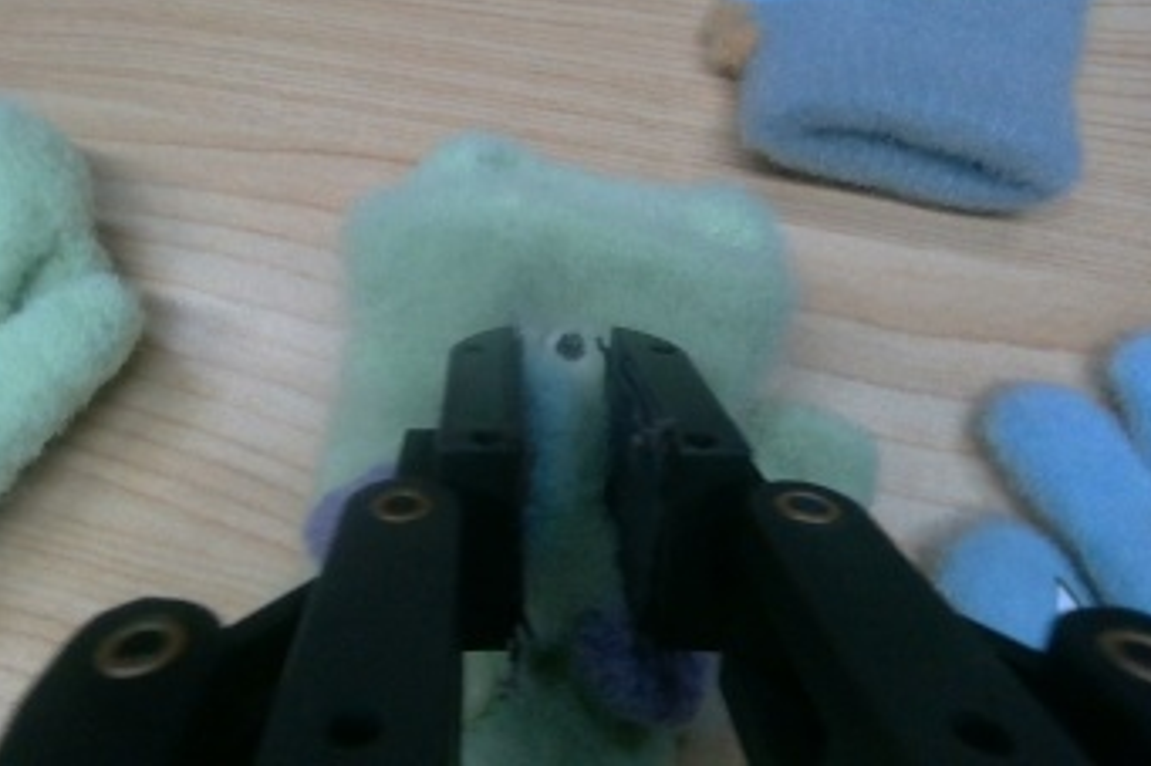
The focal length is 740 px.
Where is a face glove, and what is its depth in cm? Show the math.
Location: (909, 69)
Opposite edges: (740, 84), (1071, 84)
Size in the image = 1071 - 740 = 331 px
Real size ≈ 5.9 cm
Depth = focal length × real size / size in the image = 740 × 5.9 / 331 = 13.2 cm
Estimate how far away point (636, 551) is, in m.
0.076
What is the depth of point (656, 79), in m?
0.160
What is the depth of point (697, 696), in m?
0.078
